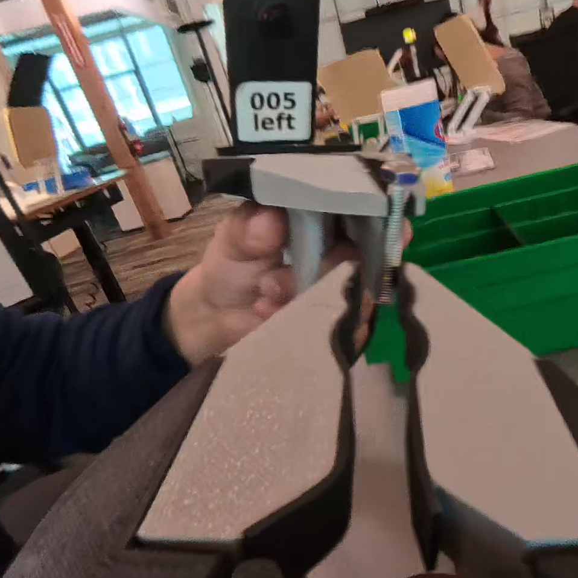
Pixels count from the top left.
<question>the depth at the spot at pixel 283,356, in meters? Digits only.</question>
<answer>0.097</answer>
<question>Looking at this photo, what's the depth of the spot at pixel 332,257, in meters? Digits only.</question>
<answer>0.220</answer>
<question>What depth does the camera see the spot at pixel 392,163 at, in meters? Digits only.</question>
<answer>0.149</answer>
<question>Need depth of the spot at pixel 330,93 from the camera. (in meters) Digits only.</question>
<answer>1.835</answer>
